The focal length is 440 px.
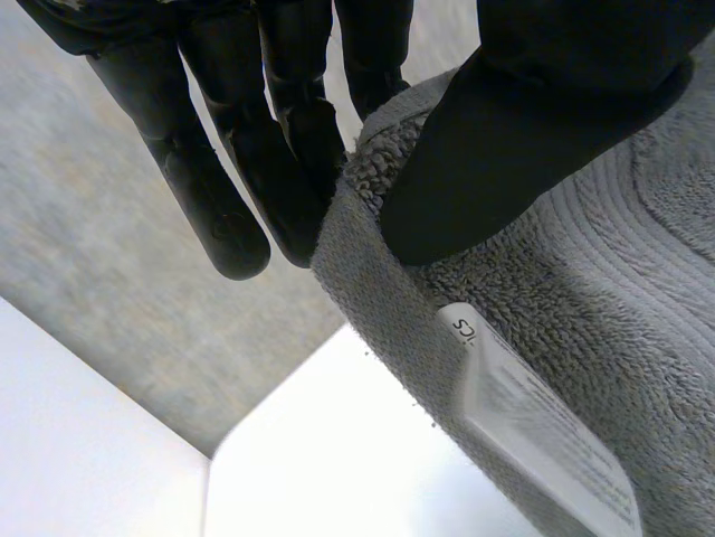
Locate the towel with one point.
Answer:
[603, 291]

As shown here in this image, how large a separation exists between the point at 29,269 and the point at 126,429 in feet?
0.802

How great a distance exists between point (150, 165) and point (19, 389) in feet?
1.000

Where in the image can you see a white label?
(536, 425)

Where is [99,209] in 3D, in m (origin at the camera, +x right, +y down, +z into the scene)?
(-0.342, -0.082, 0.575)

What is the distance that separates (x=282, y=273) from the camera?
25.87 inches

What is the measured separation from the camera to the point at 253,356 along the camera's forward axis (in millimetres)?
672

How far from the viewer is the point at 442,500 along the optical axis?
1.121ft

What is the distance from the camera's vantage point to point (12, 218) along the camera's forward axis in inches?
21.71

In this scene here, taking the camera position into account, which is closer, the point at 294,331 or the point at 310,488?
the point at 310,488

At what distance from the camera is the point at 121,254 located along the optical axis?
59.4 cm

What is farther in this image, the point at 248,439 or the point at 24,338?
the point at 248,439

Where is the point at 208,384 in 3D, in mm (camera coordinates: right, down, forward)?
(-228, 170, 663)

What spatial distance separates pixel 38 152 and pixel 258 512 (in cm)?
51.1

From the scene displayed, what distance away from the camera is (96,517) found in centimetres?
43.0

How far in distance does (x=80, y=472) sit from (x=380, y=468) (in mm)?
315

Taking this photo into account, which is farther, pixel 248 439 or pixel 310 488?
pixel 248 439

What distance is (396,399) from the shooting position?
0.471 metres

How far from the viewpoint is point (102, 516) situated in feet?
1.431
